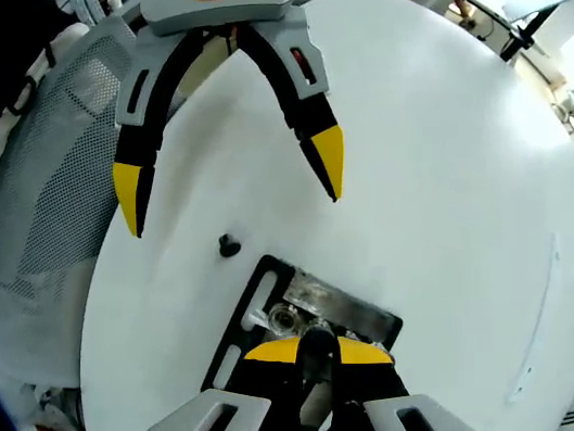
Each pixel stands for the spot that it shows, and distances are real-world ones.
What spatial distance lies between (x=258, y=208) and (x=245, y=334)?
11.0 cm

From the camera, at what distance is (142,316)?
0.183 m

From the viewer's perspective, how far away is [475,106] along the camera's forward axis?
235 millimetres

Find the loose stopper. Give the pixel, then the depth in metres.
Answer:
(229, 243), 0.184 metres

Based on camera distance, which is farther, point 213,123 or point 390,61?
point 390,61

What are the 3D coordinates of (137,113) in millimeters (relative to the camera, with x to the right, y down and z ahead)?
(-87, -59, 102)

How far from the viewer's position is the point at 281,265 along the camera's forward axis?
7.39 inches

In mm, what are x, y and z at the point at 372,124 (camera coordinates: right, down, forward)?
(90, -99, 222)

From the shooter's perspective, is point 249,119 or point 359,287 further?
point 249,119

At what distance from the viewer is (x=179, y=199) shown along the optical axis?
0.207m

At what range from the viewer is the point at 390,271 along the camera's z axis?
0.188 meters

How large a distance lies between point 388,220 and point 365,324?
0.334ft

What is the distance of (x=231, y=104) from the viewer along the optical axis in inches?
9.03

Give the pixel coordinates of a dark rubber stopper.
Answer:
(316, 347)

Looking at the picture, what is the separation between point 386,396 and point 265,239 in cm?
16.0

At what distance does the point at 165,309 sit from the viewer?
185 mm

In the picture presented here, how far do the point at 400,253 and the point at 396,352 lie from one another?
0.096 metres

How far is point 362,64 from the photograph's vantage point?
24.4 cm

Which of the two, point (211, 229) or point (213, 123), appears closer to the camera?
point (211, 229)
